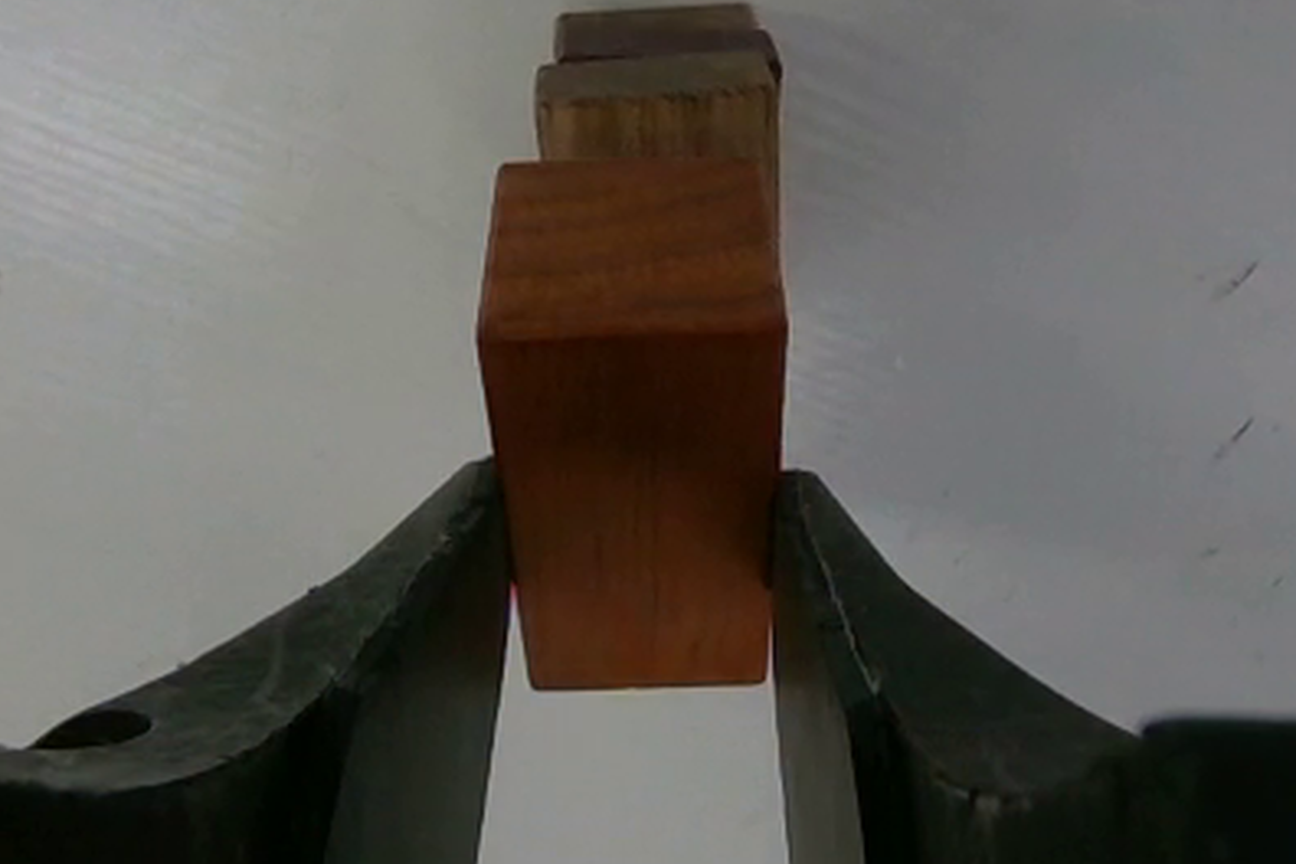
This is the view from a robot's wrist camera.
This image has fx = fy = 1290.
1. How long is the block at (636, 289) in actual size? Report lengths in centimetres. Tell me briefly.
6.3 centimeters or so.
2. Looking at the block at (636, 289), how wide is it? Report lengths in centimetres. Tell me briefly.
Somewhere near 2.9 centimeters.
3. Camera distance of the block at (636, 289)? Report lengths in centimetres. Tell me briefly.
About 12.7 centimeters.
